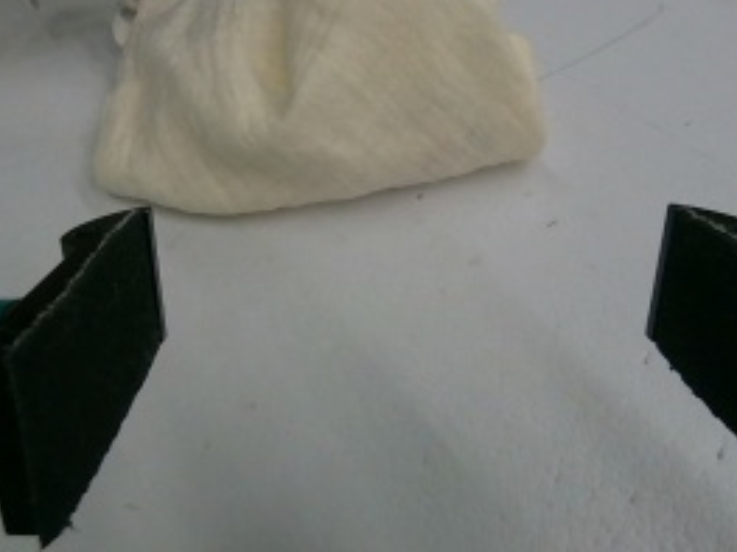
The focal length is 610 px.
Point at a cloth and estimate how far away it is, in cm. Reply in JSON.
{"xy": [323, 77], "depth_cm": 17.9}
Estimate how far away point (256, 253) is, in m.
0.187
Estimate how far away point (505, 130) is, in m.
0.201
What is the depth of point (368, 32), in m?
0.180
